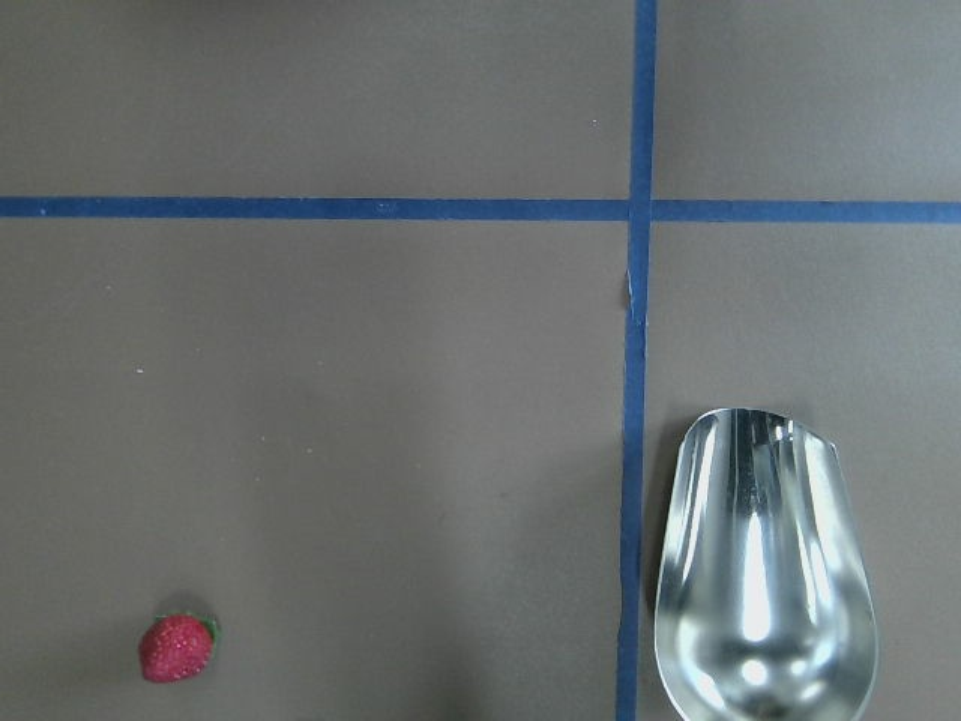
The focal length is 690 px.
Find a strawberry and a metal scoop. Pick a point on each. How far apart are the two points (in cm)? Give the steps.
Strawberry: at (177, 648), depth ≈ 32.3 cm
Metal scoop: at (759, 577), depth ≈ 32.3 cm
Offset in the image plane ≈ 27.3 cm
Depth offset = 32.3 − 32.3 = 0.0 cm
Distance = √(offset in the image plane² + depth offset²) = √(27.3² + 0.0²) = 27.3 cm
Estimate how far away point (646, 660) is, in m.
0.343
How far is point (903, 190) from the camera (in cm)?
32.5
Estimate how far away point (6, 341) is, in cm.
33.8
